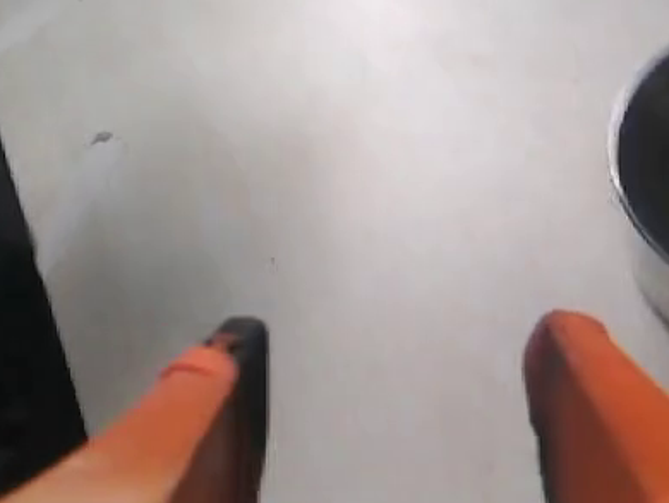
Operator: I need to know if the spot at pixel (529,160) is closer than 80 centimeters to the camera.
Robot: yes
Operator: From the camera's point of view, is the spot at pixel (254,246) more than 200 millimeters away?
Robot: yes
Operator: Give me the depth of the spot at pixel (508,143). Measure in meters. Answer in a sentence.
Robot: The spot at pixel (508,143) has a depth from the camera of 0.346 meters.
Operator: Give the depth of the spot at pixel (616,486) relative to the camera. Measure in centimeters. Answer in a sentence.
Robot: The distance from the camera to the spot at pixel (616,486) is 7.7 centimeters.
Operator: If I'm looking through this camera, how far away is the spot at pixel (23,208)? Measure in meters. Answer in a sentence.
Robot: Measured from the camera, the spot at pixel (23,208) is 0.432 meters away.
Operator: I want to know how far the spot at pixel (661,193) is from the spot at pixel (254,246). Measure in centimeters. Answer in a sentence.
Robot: The straight-line distance between the spot at pixel (661,193) and the spot at pixel (254,246) is 17.3 centimeters.
